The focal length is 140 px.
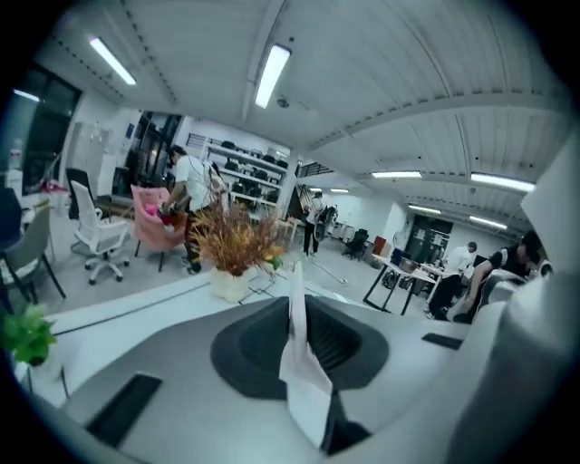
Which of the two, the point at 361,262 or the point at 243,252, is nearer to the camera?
the point at 243,252

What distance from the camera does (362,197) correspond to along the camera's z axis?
477.5 centimetres

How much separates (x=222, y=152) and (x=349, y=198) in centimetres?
458.7

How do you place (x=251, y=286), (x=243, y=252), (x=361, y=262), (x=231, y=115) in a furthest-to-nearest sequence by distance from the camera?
(x=361, y=262), (x=231, y=115), (x=251, y=286), (x=243, y=252)

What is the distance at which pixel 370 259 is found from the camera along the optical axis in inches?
162.24

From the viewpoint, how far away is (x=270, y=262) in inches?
17.15

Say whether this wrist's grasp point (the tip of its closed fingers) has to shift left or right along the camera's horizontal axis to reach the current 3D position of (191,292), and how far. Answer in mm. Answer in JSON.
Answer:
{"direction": "left", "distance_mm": 262}

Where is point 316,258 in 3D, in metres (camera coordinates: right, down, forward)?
(0.594, 0.684, 3.314)

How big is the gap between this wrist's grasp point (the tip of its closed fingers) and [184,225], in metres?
1.99

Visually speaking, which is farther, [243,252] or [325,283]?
[325,283]

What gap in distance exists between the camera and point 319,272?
2583 millimetres

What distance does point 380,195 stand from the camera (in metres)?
4.31

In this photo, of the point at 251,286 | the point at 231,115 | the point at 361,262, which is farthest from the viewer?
the point at 361,262

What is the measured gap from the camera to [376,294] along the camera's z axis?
2.20 meters

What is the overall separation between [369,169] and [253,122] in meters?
3.36

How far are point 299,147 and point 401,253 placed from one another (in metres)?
3.34

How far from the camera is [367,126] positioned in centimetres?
175.2

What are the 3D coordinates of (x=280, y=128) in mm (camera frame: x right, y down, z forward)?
(-291, -2461, 2812)

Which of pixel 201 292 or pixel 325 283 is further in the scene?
pixel 325 283

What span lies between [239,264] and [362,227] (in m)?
5.16

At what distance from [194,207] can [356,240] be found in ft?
14.86

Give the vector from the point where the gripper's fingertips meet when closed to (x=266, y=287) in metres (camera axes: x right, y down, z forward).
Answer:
(-0.090, 0.128, 0.305)

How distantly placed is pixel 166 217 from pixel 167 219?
0.04 meters

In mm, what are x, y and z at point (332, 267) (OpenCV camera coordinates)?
(897, 836, 2994)

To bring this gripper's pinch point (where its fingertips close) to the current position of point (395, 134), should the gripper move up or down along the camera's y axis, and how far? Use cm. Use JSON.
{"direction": "up", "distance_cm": 173.3}

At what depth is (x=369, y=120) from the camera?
169.0cm

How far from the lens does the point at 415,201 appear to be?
3.92m
